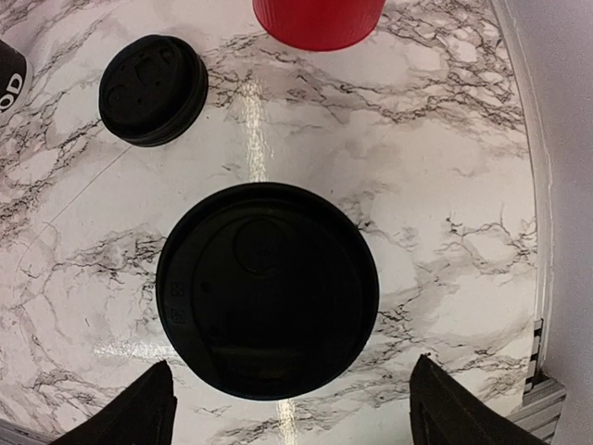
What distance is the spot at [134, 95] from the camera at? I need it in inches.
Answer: 8 inches
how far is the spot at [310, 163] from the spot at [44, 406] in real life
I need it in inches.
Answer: 15 inches
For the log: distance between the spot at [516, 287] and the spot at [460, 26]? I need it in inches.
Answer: 9 inches
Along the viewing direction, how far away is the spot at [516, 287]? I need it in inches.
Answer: 9 inches
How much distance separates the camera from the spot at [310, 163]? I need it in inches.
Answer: 9 inches
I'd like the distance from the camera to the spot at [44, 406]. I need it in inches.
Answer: 9 inches
